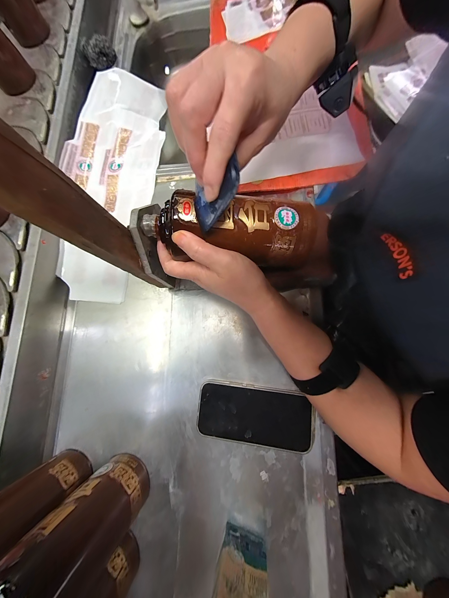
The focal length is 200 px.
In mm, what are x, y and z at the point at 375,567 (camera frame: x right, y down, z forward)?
(252, 450, 330)

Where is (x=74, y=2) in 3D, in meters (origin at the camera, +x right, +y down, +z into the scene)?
(-0.350, -0.692, 0.460)

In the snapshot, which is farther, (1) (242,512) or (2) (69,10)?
(2) (69,10)

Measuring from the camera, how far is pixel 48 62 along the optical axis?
425mm

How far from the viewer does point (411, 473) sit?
192 millimetres

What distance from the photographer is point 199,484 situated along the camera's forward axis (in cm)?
27.9

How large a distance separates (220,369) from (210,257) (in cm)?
18.6

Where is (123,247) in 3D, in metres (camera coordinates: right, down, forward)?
(-0.107, -0.055, 0.209)

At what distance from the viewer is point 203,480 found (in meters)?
0.279

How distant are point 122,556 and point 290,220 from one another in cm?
46.5

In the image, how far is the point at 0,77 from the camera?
15.55 inches

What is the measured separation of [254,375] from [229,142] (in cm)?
27.7

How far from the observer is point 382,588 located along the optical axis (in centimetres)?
32.2

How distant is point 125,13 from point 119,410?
867mm

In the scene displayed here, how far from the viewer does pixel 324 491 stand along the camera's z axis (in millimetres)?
254

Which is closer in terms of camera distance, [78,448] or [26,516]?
[26,516]

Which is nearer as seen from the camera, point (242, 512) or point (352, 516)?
point (242, 512)

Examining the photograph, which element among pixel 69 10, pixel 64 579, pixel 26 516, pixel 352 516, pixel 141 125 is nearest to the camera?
pixel 64 579

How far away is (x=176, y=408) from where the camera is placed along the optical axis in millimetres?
303

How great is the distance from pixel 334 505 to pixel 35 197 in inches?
16.94

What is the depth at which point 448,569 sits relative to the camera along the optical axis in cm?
31.8

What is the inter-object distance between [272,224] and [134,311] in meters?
0.263

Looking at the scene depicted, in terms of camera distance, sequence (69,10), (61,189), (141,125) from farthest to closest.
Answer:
1. (69,10)
2. (141,125)
3. (61,189)
